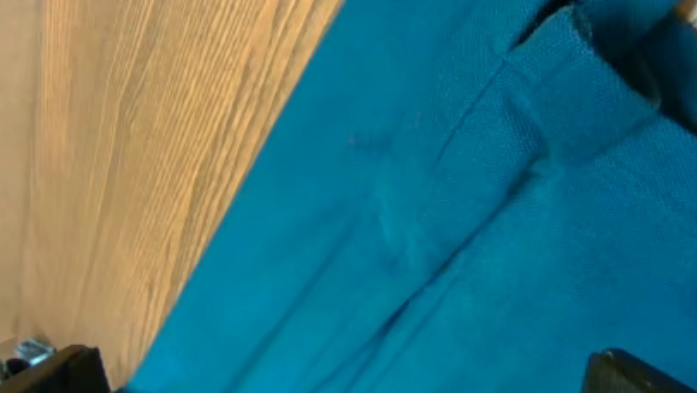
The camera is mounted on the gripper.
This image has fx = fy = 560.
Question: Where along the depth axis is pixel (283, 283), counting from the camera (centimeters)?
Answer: 31.5 cm

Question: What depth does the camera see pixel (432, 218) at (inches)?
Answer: 8.3 in

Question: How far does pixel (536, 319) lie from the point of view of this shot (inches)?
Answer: 7.5 in

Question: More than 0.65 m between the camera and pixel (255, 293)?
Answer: no

